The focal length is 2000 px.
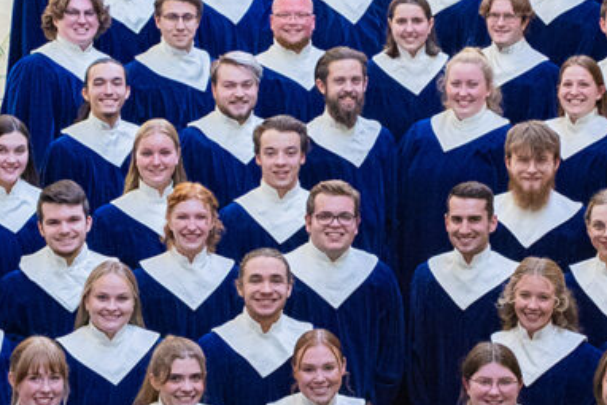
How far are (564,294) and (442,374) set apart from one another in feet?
2.60

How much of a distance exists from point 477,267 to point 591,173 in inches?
36.2

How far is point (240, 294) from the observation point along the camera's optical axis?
694cm

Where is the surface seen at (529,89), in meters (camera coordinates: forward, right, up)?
(8.33, 0.94, 0.47)

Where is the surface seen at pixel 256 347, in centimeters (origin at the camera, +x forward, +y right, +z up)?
(667, -16, -48)

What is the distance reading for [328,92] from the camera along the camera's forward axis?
7.84 m

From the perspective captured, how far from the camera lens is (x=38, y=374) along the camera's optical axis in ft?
20.3

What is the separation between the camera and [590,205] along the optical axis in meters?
6.86

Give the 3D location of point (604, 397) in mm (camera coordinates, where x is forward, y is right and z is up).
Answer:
(6095, 924, -600)

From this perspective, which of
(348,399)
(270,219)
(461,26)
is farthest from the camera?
(461,26)

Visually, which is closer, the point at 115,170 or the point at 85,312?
the point at 85,312

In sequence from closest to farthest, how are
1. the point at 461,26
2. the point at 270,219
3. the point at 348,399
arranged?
the point at 348,399
the point at 270,219
the point at 461,26

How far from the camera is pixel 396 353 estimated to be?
23.4 ft

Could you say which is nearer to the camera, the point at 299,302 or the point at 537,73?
the point at 299,302

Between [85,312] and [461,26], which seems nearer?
[85,312]

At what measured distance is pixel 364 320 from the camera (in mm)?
7092

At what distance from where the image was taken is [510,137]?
7.29 m

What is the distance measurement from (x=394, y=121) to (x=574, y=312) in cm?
201

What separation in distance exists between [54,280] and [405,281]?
1559 mm

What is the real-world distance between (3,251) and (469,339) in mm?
1791

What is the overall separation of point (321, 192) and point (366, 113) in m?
1.52

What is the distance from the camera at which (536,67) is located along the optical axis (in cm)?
831

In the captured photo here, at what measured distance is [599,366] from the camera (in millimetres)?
6119
